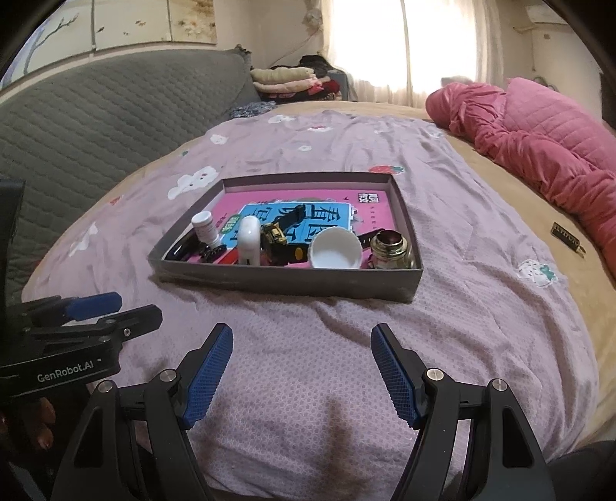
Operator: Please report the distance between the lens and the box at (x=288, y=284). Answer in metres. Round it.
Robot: ~0.22m
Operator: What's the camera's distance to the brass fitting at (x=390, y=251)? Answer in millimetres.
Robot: ~208mm
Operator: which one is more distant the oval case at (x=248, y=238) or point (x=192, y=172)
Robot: Point (x=192, y=172)
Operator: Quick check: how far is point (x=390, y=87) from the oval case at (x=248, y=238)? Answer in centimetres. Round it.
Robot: ~286cm
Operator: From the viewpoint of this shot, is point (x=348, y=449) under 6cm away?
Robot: No
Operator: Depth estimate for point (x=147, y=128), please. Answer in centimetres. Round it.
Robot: ~70cm
